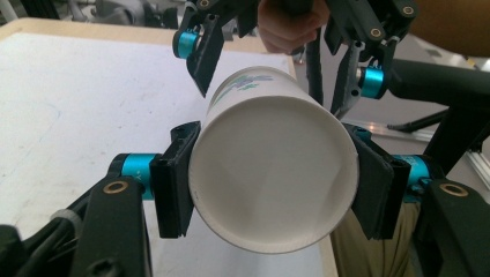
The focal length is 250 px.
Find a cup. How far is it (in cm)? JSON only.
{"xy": [274, 165], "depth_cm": 8.0}
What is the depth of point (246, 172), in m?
0.081
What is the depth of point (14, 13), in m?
1.645
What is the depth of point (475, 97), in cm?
32.4
